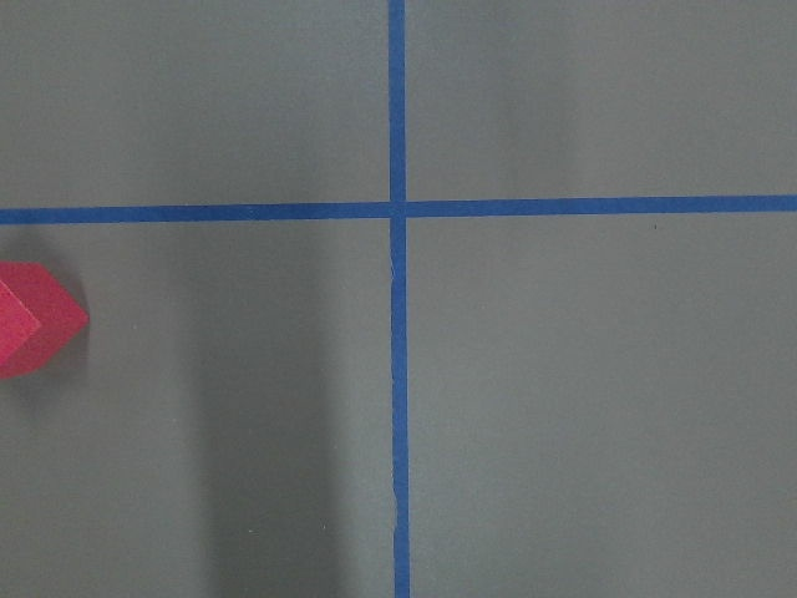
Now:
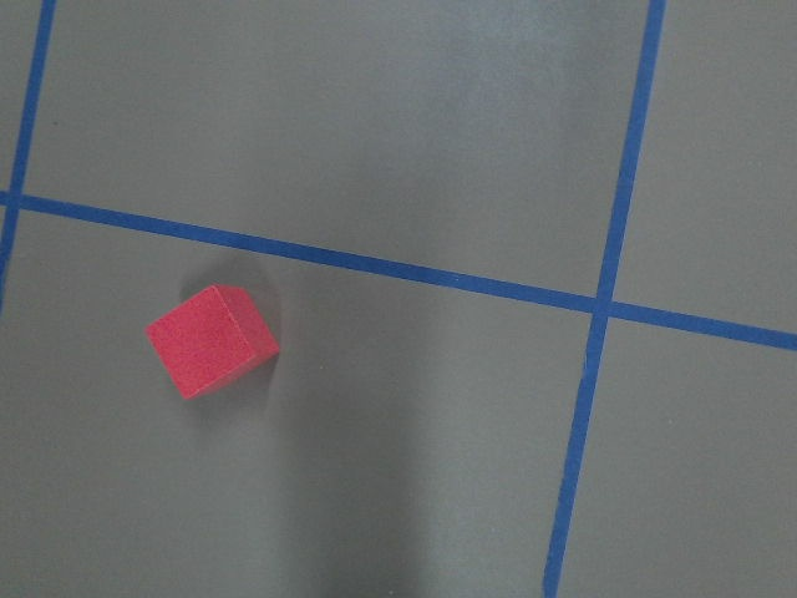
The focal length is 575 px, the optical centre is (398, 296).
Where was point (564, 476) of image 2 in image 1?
[395, 381]
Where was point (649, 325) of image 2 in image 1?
[446, 219]
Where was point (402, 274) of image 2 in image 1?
[197, 216]
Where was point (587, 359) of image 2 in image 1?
[393, 264]
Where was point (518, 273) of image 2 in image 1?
[310, 192]
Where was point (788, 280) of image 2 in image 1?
[568, 149]
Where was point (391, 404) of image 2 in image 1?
[214, 347]
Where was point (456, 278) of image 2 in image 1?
[251, 209]
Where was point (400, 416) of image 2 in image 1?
[225, 358]
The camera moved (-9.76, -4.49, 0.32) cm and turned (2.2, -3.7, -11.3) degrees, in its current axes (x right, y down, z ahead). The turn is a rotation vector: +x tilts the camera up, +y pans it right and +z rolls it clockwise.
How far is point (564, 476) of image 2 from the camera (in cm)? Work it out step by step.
Same point in image 1: (395, 381)
Lens distortion: small
Corrected for the turn = (395, 381) rotated by (-2.2, 3.7, 11.3) degrees = (413, 405)
Disparity in x = 413 − 564 = -151 px
Pixels from centre = 413 − 398 = 15 px
Depth = (focal length × move right − pixels from centre × move ahead) ÷ disparity = (575 × (-9.76) − 15 × 0.32) ÷ (-151) = (-5612 − 4.8) ÷ (-151) = -5616.8 ÷ (-151) = 37.2 cm
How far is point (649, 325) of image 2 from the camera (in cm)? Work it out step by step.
Same point in image 1: (446, 219)
Lens distortion: small
Corrected for the turn = (446, 219) rotated by (-2.2, 3.7, 11.3) degrees = (495, 255)
Disparity in x = 495 − 649 = -154 px
Pixels from centre = 495 − 398 = 97 px
Depth = (focal length × move right − pixels from centre × move ahead) ÷ disparity = (575 × (-9.76) − 97 × 0.32) ÷ (-154) = (-5612 − 31.04) ÷ (-154) = -5643.04 ÷ (-154) = 36.6 cm
